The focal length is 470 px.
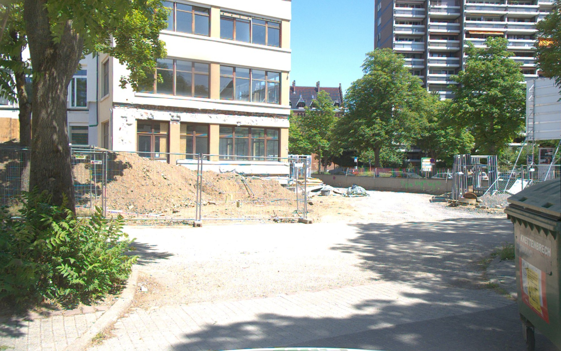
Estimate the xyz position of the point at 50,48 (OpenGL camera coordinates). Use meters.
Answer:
(-2.94, 1.48, -5.91)

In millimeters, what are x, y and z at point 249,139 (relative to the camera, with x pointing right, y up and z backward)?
(-2657, 2421, -35765)

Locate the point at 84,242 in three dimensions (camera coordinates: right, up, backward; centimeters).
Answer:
(-231, -77, -543)

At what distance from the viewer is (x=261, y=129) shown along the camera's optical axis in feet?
122

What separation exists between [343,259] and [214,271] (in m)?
2.53

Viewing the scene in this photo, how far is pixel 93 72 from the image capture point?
3570 cm

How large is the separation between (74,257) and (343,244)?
6333 millimetres

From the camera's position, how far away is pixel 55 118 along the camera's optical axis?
231 inches

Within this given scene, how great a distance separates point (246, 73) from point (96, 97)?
37.7 ft

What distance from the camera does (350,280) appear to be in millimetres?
6998

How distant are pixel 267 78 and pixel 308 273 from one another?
3023 centimetres

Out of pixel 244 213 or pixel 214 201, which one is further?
pixel 214 201

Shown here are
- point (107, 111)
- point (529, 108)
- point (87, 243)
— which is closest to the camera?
point (87, 243)

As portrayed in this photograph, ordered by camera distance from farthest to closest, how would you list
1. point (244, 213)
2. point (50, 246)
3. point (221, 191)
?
point (221, 191)
point (244, 213)
point (50, 246)

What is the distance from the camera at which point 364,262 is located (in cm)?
845

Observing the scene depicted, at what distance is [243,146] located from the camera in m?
43.8

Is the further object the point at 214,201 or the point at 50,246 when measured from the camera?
the point at 214,201

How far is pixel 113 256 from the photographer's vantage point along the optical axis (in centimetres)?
539

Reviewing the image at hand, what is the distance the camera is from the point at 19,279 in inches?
195

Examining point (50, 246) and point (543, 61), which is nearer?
point (50, 246)

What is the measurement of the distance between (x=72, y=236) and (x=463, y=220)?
14.1 metres

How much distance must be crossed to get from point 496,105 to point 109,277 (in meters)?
36.1

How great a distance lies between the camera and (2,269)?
14.0 feet
